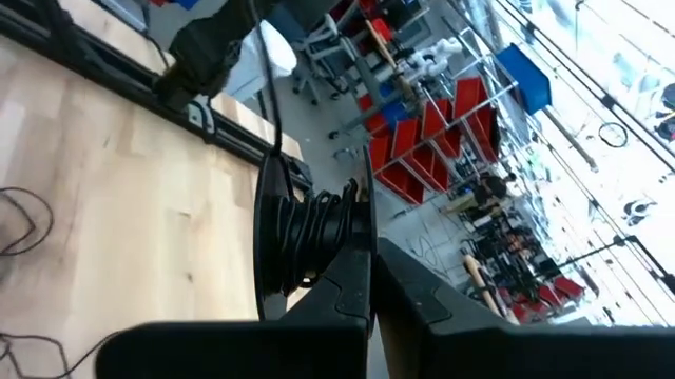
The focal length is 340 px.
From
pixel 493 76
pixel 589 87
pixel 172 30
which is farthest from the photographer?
pixel 589 87

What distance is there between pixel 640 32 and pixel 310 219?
465.1 cm

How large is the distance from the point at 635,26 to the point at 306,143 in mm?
3454

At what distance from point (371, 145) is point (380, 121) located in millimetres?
277

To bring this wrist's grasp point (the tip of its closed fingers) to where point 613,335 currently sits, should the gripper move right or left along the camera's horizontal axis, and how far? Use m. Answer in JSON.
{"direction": "right", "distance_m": 0.018}

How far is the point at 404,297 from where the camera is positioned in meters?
0.070

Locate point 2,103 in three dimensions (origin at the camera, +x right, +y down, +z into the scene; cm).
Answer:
(-35.3, -9.2, 35.6)

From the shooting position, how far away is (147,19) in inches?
73.87

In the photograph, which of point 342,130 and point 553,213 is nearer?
point 342,130

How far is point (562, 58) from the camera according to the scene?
3.662 metres

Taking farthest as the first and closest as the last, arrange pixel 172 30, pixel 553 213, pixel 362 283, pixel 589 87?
pixel 553 213, pixel 589 87, pixel 172 30, pixel 362 283

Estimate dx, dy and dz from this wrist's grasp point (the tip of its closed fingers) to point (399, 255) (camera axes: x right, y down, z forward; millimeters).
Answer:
(5, -2, -21)

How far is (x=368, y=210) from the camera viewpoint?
0.111m

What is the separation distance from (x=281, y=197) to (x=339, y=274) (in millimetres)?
58

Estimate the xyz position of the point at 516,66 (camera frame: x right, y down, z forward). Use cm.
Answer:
(152.0, -107.1, 290.5)

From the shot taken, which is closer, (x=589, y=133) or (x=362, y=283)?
(x=362, y=283)

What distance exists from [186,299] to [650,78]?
451.4 centimetres

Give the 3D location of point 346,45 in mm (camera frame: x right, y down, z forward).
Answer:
(75, -1468, 3424)

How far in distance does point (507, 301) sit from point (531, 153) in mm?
2534

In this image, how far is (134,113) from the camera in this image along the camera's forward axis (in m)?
0.503

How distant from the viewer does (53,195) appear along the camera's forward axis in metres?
0.351

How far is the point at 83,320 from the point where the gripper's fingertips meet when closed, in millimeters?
341

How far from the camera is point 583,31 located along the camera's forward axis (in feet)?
12.196

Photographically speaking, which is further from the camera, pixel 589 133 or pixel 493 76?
pixel 589 133

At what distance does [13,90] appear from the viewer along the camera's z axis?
373 millimetres

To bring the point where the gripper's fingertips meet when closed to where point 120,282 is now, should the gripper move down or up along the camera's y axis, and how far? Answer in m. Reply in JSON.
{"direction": "down", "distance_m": 0.079}

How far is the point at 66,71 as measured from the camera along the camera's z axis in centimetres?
44.2
